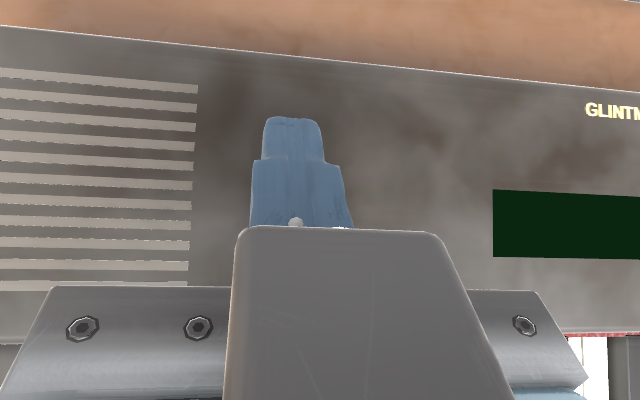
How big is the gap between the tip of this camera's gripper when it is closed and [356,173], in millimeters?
49

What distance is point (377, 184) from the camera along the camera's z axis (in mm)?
196

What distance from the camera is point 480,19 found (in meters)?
0.307

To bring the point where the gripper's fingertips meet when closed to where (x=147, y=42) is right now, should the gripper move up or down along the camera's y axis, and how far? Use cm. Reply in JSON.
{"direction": "up", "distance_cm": 5.2}

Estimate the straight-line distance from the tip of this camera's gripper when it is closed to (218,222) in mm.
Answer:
52

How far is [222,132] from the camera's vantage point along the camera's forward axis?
0.184 metres

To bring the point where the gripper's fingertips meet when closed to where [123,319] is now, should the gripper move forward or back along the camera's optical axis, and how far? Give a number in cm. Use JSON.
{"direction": "back", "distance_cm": 9.1}

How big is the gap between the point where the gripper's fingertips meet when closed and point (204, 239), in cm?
6.0

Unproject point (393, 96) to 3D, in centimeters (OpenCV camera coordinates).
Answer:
(3.7, -5.3, 20.1)

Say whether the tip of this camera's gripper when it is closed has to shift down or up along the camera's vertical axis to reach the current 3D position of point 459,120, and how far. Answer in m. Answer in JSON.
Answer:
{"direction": "up", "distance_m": 0.021}

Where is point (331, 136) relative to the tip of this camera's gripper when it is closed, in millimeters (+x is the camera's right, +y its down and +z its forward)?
(18, -11, 37)

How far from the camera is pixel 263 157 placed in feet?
0.437

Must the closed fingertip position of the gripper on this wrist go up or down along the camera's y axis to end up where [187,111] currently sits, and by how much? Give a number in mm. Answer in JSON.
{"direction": "up", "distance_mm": 20}

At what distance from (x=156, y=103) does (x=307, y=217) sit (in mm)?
113

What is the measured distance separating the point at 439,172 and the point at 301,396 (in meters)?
0.178

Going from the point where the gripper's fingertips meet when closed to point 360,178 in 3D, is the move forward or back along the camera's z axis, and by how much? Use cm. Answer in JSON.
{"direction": "forward", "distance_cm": 3.8}

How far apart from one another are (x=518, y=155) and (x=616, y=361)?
5.27 inches

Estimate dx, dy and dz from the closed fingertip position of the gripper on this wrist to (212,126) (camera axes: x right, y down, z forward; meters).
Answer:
(-0.038, -0.014, 0.027)

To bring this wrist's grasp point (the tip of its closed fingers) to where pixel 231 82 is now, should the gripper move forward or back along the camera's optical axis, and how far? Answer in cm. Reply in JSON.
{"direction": "forward", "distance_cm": 3.0}

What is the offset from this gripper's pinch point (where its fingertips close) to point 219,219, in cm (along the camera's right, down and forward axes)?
(-3.4, 2.9, 2.4)
